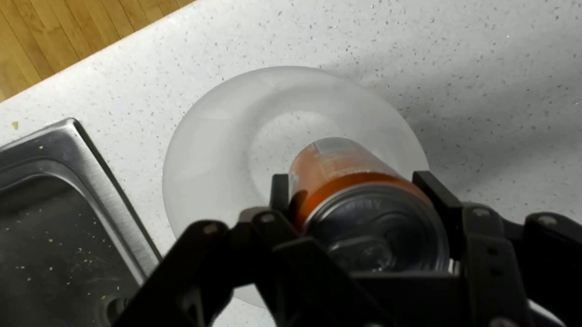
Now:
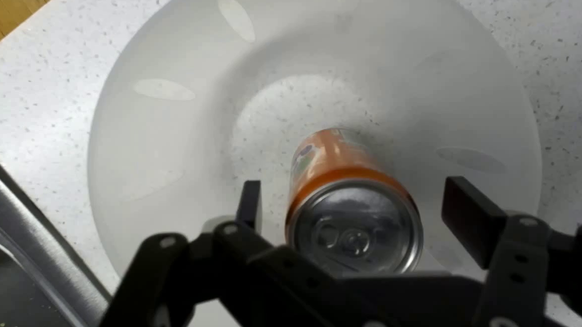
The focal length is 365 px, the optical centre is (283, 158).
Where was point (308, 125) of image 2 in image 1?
[306, 144]
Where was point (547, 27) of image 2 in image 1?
[480, 109]
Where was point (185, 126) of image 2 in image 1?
[222, 135]
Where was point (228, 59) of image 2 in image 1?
[258, 97]
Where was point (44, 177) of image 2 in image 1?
[116, 147]
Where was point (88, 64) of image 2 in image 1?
[160, 76]
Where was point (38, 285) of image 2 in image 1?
[99, 219]
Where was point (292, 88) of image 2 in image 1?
[299, 118]
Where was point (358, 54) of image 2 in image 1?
[348, 103]
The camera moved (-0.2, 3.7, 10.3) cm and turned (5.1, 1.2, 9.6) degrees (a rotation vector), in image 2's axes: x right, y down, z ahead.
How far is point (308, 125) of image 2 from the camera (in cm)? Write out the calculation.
Same point in image 1: (306, 144)
Lens distortion: small
Corrected for the turn = (306, 144) rotated by (-5.1, -1.2, -9.6) degrees = (298, 173)
Parallax in y = 173 - 125 = 48 px
Pixels from centre = 173 - 158 = 15 px
Depth = (focal length * move down - pixels from centre * move ahead) / parallax = (365 * 3.7 - 15 * 10.3) / 48 = (1350.5 - 154.5) / 48 = 1196 / 48 = 24.9 cm
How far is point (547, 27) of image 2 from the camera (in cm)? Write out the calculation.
Same point in image 1: (480, 109)
Lens distortion: small
Corrected for the turn = (480, 109) rotated by (-5.1, -1.2, -9.6) degrees = (460, 111)
Parallax in x = 460 - 547 = -87 px
Pixels from centre = 460 - 283 = 177 px
Depth = (focal length * move right - pixels from centre * move ahead) / parallax = (365 * (-0.2) - 177 * 10.3) / (-87) = (-73 - 1823.1) / (-87) = -1896.1 / (-87) = 21.8 cm
